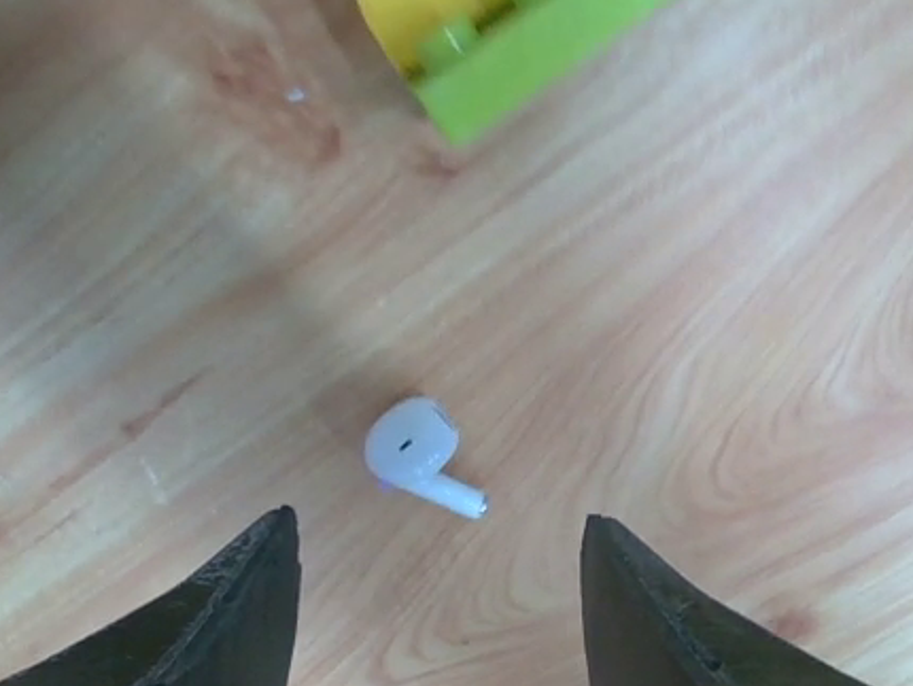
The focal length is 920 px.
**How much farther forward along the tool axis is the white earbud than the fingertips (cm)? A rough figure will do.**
3cm.

